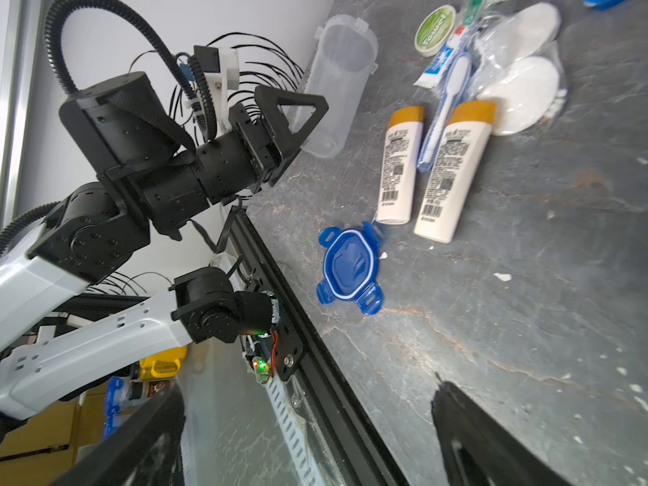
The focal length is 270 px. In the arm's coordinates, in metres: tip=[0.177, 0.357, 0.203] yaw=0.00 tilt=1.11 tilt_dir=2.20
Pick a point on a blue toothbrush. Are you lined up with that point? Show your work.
Blue toothbrush: pixel (440, 114)
Going straight down, the gripper lands at: (500, 370)
Offset right in the picture ≈ 0.000 m
Offset up in the picture ≈ 0.218 m
Picture right, in the arm's axes = (cos(yaw), sin(yaw)) = (cos(0.00), sin(0.00)) = (1.000, 0.000)
Picture up, in the arm's axes = (-sin(yaw), cos(yaw)) = (0.000, 1.000)
Move = offset right * picture right + offset up * picture up = 0.000 * (1.000, 0.000) + 0.218 * (0.000, 1.000) = (0.000, 0.218) m
Target = tip + move = (0.177, 0.357) + (0.000, 0.218) = (0.177, 0.575) m
Distance to move = sqrt(0.000^2 + 0.218^2) = 0.218 m
Lined up (within 0.02 m)? 0.218 >= 0.02, so no
